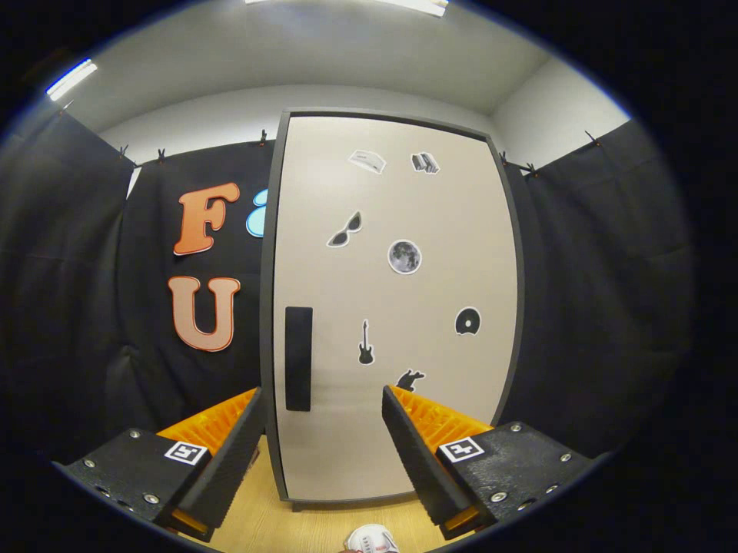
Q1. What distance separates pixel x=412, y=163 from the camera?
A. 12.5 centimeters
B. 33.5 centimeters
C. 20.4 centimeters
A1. B. 33.5 centimeters

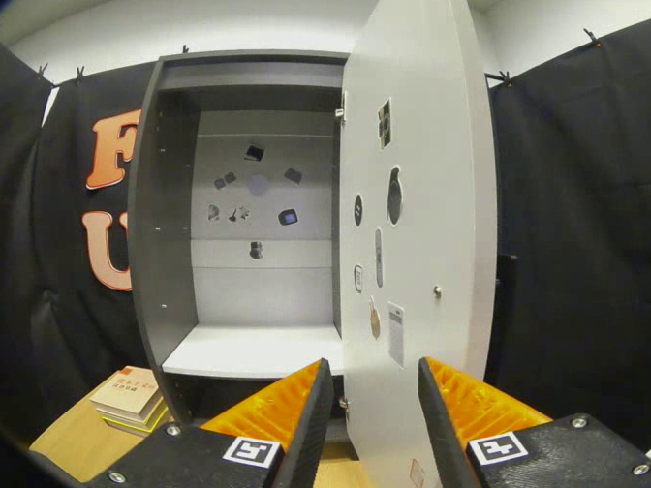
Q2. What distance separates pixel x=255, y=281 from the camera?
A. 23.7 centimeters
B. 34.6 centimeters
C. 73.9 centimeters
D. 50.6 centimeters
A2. C. 73.9 centimeters

